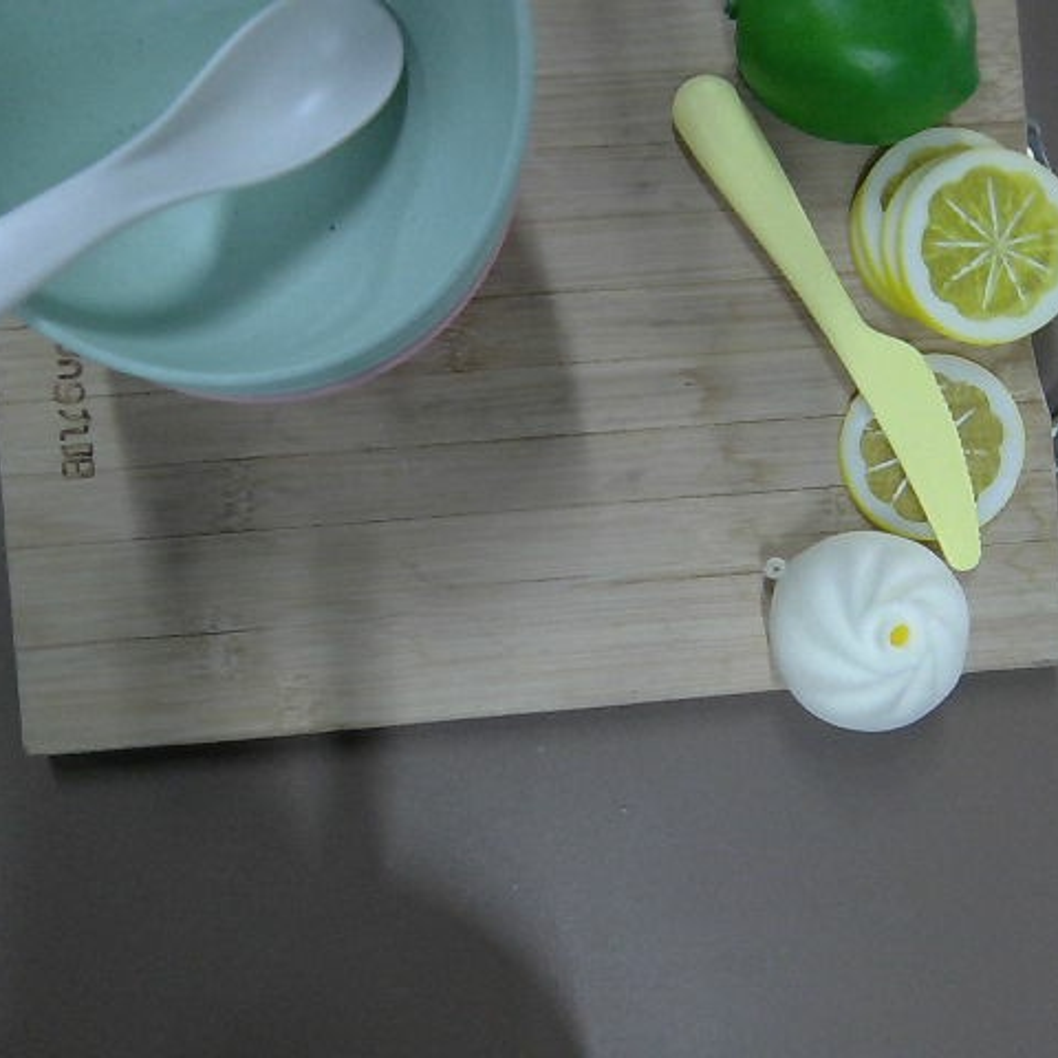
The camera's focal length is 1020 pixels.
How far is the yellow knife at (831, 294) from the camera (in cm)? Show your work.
Physical span ≈ 16.3 cm
Opposite edges: (695, 78), (975, 522)
Apparent span = sqrt((975 - 695)^2 + (522 - 78)^2) = 525 px
Depth = focal length * physical span / apparent span = 1020 * 16.3 / 525 = 31.7 cm
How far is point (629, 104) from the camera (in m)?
0.321
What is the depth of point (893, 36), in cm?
28.0
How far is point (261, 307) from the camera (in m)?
0.260
